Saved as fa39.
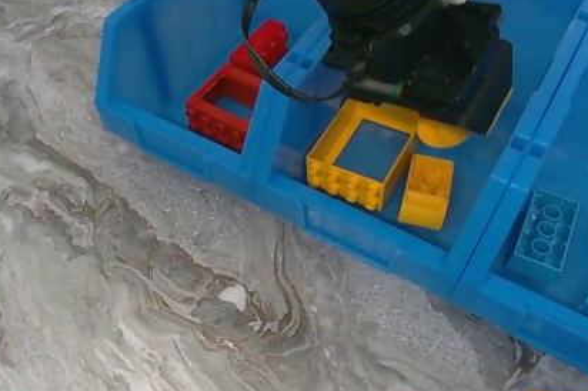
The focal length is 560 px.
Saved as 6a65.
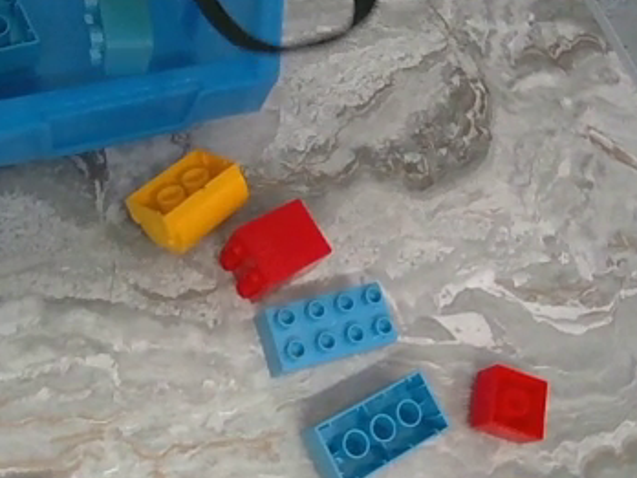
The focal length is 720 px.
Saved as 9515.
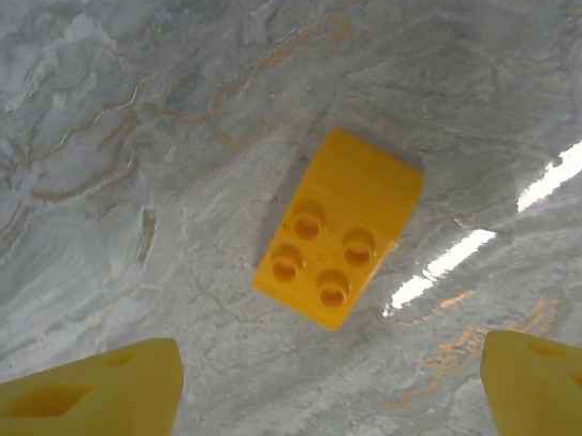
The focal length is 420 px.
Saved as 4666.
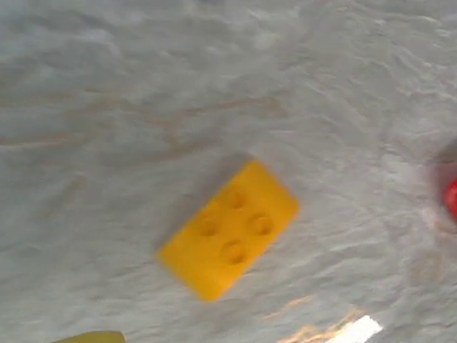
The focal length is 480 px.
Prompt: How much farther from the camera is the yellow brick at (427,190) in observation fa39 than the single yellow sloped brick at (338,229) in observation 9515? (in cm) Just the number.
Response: 29.2

